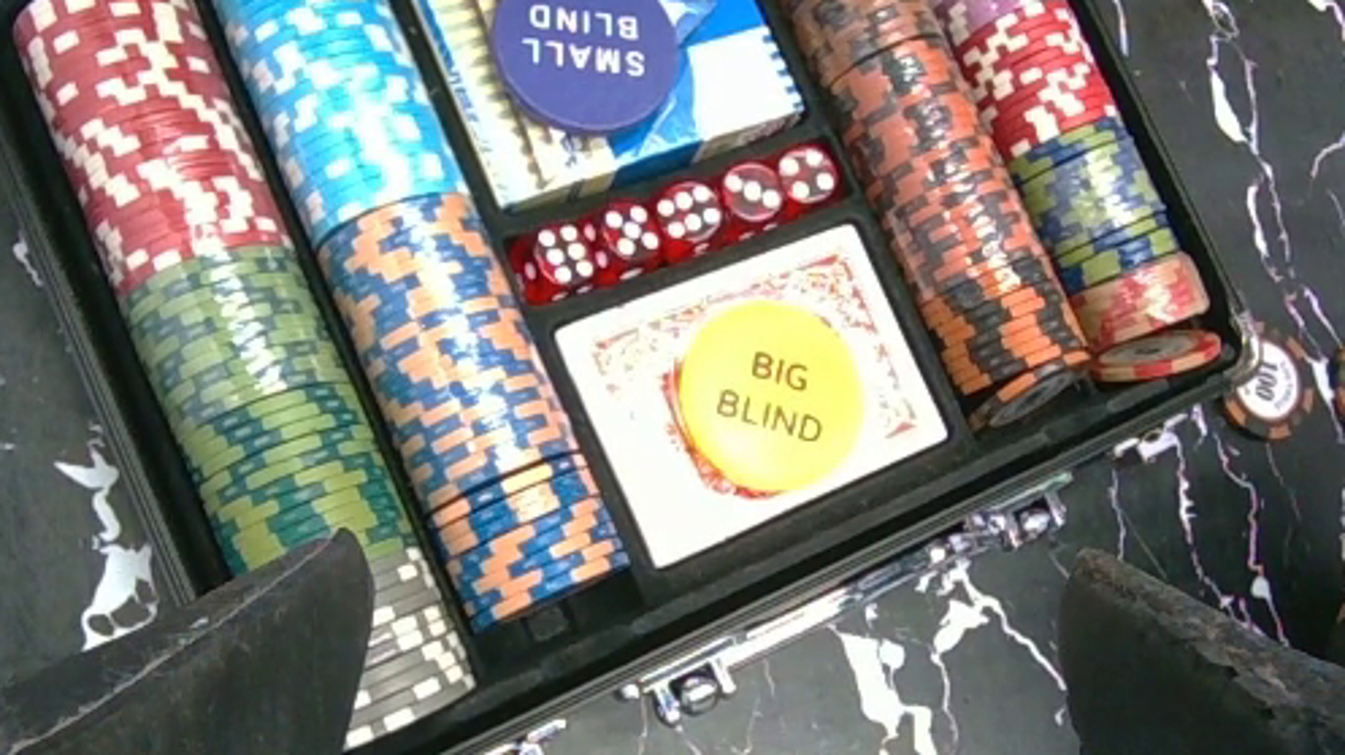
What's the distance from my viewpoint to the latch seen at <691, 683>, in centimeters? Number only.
27.8
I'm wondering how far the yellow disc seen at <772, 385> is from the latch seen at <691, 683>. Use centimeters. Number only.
7.6
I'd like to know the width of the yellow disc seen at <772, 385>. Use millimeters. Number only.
49
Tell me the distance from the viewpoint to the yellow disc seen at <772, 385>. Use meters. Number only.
0.295
